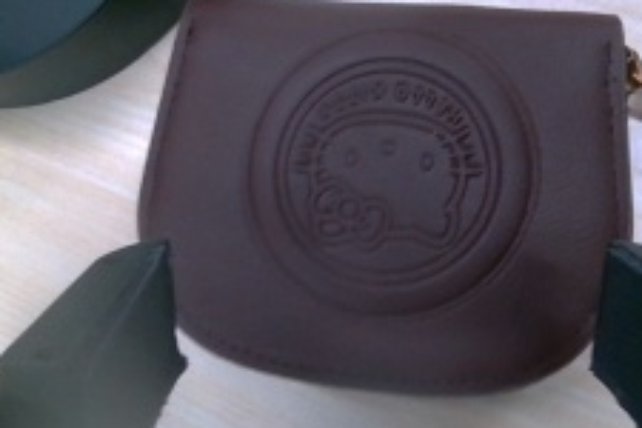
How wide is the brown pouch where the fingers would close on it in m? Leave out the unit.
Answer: 0.11
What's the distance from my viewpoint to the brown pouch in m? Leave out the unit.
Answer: 0.13
